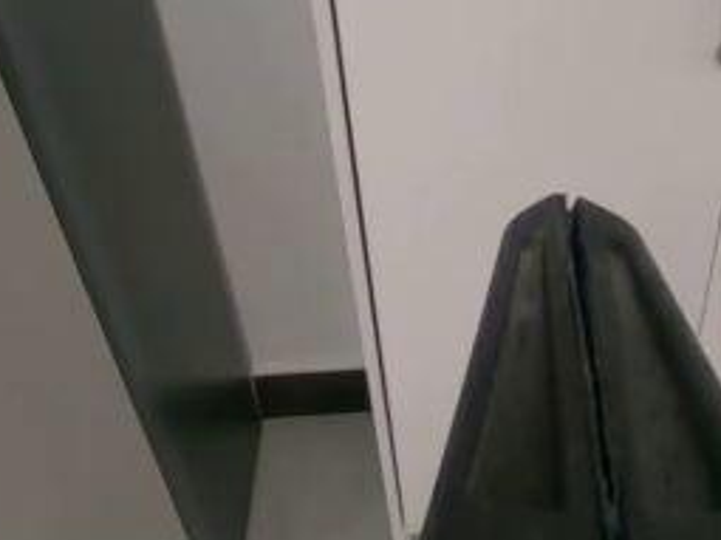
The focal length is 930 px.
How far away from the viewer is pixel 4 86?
0.436 m

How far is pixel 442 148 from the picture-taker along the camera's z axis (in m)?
0.448

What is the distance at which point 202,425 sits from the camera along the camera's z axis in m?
0.693

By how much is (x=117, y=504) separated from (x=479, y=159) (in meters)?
0.353

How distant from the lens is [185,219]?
682 millimetres

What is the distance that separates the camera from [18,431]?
58.9 centimetres

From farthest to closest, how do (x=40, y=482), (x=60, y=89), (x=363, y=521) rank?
(x=363, y=521)
(x=40, y=482)
(x=60, y=89)

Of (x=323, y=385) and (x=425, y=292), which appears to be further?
(x=323, y=385)

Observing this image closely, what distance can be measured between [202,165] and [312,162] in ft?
0.268

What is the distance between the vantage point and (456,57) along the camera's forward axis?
0.416 metres

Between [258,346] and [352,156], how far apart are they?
0.411 meters

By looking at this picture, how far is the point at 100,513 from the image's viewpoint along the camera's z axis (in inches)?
25.35

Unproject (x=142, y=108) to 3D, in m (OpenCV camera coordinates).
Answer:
(-0.131, -0.100, 0.596)

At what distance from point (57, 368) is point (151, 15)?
0.771 ft

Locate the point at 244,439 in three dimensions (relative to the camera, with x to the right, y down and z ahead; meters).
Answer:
(-0.096, 0.145, 0.815)

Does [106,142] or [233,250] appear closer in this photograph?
[106,142]

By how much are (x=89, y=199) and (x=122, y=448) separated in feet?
0.574

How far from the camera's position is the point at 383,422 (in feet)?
1.908

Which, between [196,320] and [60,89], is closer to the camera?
[60,89]

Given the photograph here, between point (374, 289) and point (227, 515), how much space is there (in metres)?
0.308

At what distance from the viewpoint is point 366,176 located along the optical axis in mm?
461

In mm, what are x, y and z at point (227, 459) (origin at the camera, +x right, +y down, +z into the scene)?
(-101, 149, 750)

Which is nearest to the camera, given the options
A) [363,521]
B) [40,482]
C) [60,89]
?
[60,89]
